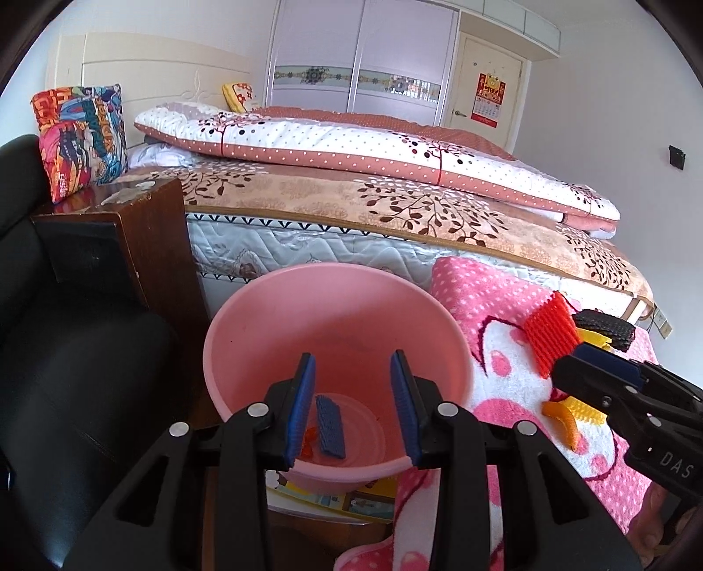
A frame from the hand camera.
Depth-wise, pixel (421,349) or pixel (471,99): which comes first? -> Pixel (421,349).
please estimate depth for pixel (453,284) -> ~0.33 m.
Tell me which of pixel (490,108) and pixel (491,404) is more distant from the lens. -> Pixel (490,108).
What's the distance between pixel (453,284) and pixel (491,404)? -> ~0.17 m.
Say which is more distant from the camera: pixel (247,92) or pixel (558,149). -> Pixel (558,149).
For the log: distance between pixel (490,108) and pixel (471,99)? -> ~0.27 m.
